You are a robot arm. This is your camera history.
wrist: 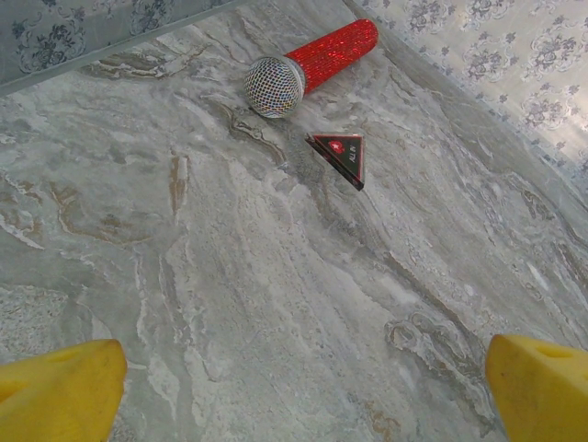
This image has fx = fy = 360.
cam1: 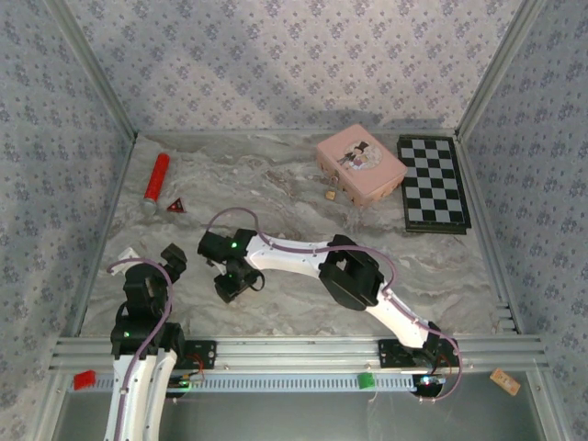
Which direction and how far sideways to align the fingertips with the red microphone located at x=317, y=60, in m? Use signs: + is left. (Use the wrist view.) -0.013
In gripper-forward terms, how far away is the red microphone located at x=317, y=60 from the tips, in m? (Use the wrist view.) 0.298
